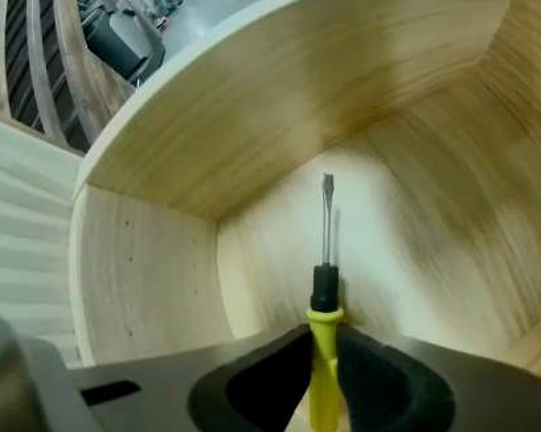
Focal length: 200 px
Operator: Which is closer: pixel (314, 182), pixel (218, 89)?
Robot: pixel (218, 89)
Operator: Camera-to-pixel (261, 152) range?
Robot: 11.5 cm
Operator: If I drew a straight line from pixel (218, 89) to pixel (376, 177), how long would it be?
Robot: 10.3 cm
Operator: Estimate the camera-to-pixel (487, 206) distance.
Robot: 8.0 cm
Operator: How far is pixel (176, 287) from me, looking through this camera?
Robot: 11.5 cm
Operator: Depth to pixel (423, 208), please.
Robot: 10.0 cm
